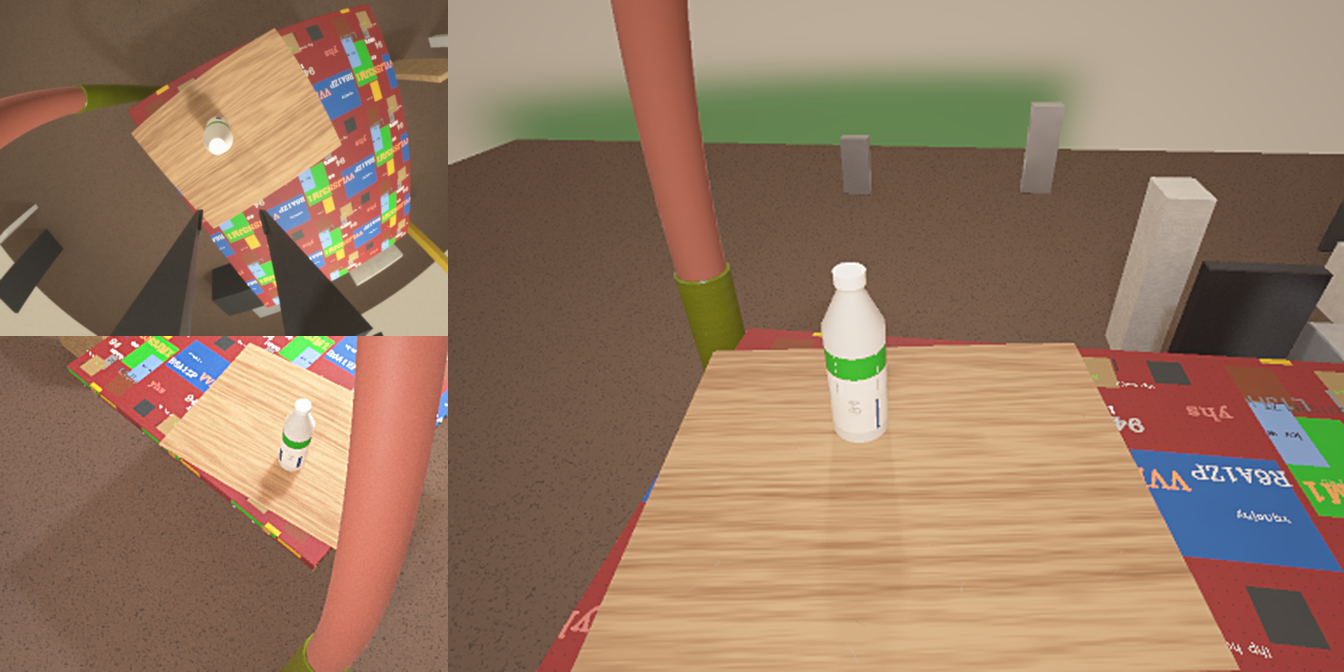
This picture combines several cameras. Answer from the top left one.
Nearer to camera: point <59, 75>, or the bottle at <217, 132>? the bottle at <217, 132>
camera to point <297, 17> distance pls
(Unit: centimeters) approximately 120.4 cm
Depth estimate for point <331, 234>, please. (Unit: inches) approximately 27.9 in
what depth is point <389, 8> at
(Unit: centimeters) approximately 108.8 cm
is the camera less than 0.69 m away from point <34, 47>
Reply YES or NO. NO
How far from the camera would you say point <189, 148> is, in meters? approximately 0.576 m
